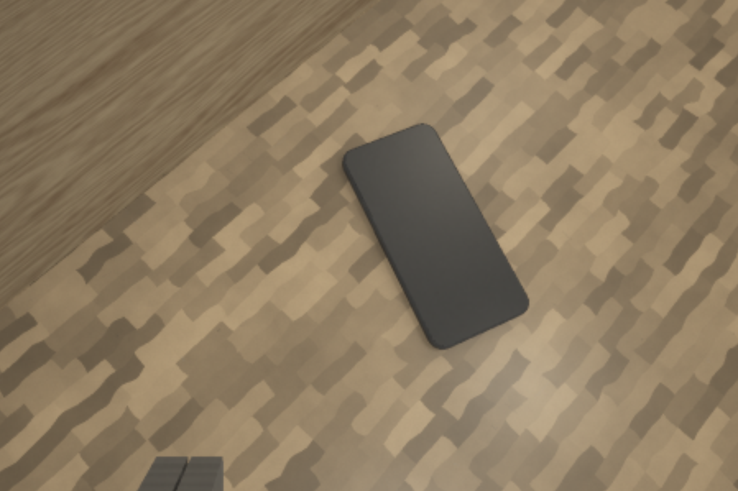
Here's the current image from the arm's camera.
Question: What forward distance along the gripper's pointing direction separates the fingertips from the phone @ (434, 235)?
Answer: Along the gripper's pointing direction, the phone @ (434, 235) lies ahead of the fingertips by 27.6 centimetres.

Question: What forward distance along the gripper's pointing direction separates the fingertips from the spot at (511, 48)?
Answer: Along the gripper's pointing direction, the spot at (511, 48) lies ahead of the fingertips by 35.2 centimetres.

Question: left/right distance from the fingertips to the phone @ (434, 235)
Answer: The side offset from the fingertips to the phone @ (434, 235) works out to 11.1 centimetres right.

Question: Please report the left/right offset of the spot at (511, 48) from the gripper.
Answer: The lateral shift required before the jaws line up with the spot at (511, 48) is 18.7 centimetres right.

